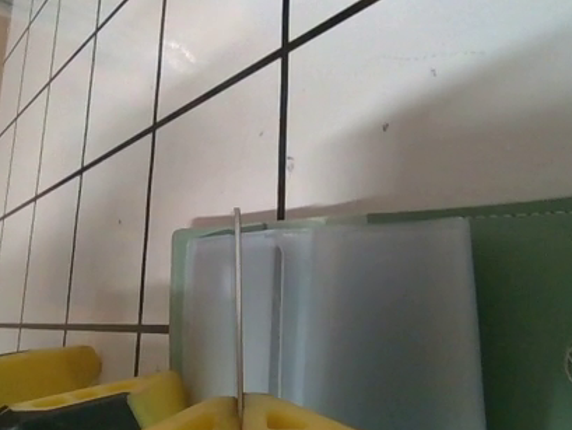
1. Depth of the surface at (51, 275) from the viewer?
Roughly 0.363m.
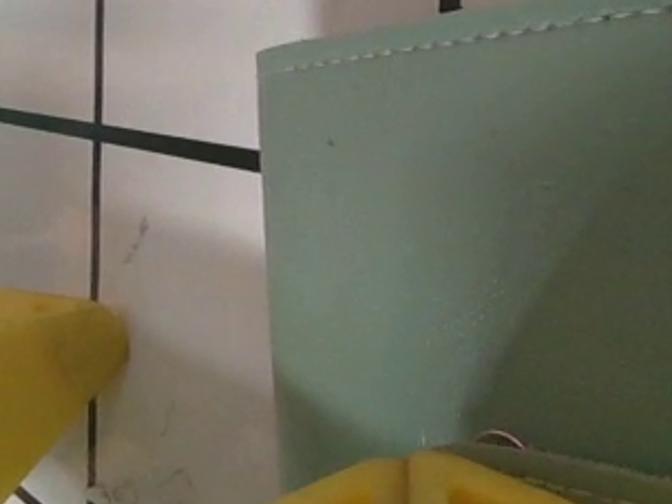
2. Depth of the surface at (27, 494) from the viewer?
Roughly 0.242m.
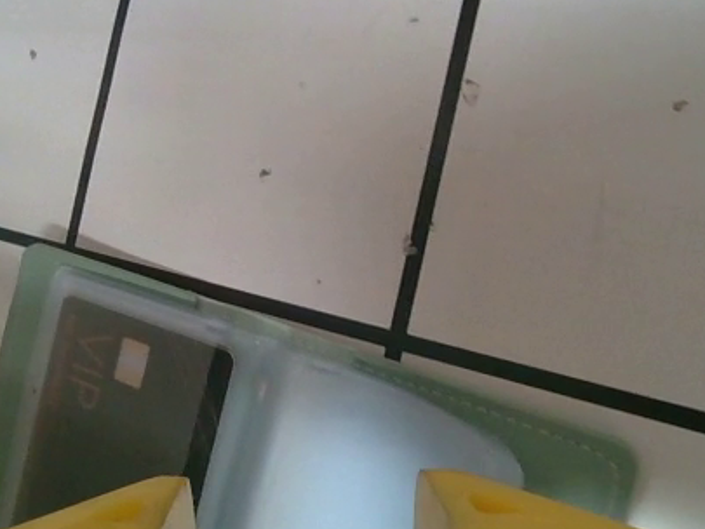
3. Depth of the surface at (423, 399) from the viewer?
Roughly 0.148m.
